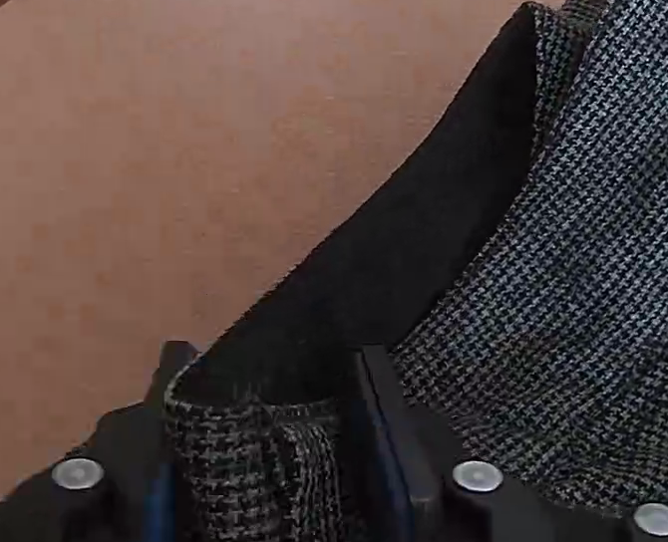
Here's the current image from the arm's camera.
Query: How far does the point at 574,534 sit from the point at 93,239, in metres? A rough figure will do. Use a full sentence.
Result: The 3D distance between the point at 93,239 and the point at 574,534 comes to 0.17 metres.
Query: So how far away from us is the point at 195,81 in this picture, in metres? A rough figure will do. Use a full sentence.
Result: Looking through the camera, the point at 195,81 is about 0.23 metres away.
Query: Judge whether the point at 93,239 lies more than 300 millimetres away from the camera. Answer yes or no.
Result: no
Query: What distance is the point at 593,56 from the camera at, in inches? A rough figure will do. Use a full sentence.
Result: The distance from the camera to the point at 593,56 is 5 inches.
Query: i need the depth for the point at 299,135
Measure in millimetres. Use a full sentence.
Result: The depth of the point at 299,135 is 212 millimetres.
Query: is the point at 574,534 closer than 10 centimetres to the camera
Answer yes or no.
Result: yes
